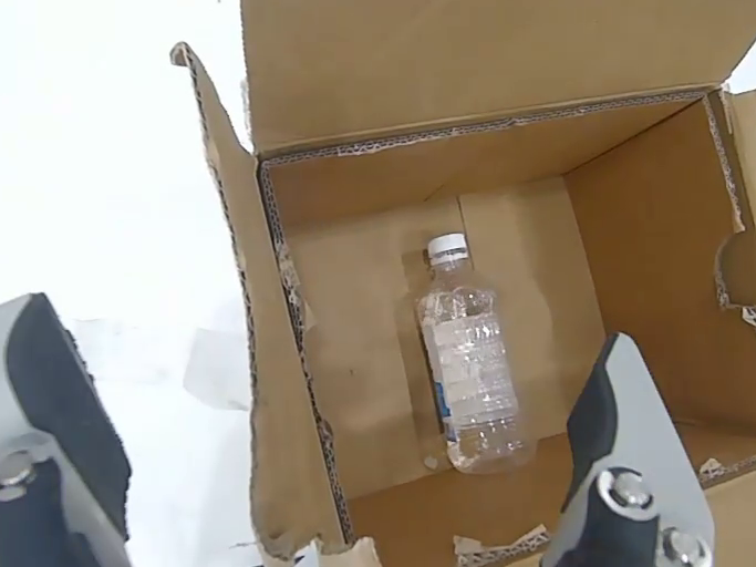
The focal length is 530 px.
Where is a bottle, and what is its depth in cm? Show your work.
Location: (470, 377)
Endpoints: (435, 237), (495, 469)
Apparent size = √((495 - 435)² + (469 - 237)²) = 240 px
Real size ≈ 18.2 cm
Depth = focal length × real size / apparent size = 530 × 18.2 / 240 = 40.2 cm
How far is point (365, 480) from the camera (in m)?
0.42
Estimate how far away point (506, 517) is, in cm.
31.8
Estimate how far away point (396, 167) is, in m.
0.33
